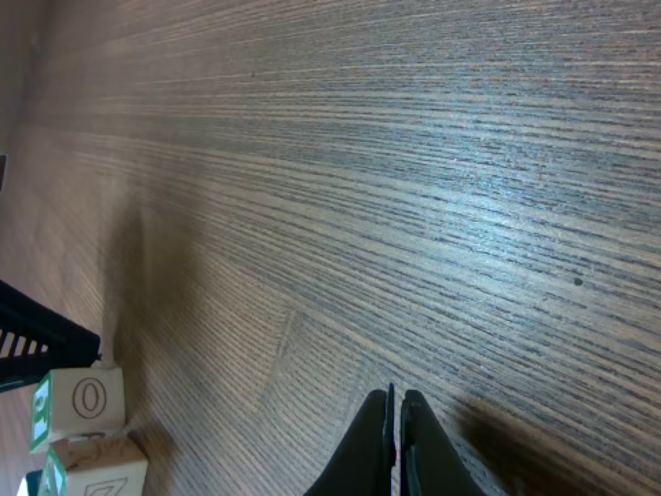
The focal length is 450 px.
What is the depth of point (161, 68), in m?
0.250
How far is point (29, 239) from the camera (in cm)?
39.9
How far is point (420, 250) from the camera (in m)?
0.114
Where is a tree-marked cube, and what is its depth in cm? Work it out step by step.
Pixel: (77, 408)
Edge pixels: (77, 368), (77, 440)
Size in the image = 440 - 368 = 72 px
Physical size ≈ 3.2 cm
Depth = focal length × physical size / size in the image = 450 × 3.2 / 72 = 20.0 cm
